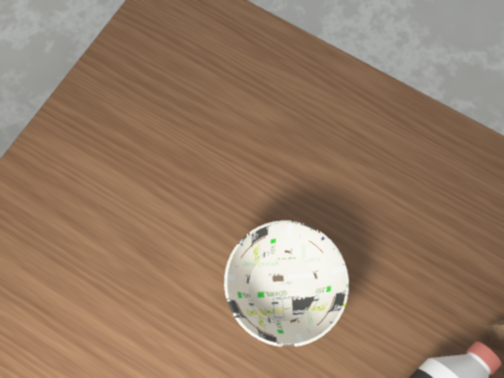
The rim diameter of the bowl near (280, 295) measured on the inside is 11.7 cm.
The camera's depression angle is 74°.
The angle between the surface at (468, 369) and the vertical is 48°.
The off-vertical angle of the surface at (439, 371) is 39°.
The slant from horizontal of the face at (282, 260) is 0°.
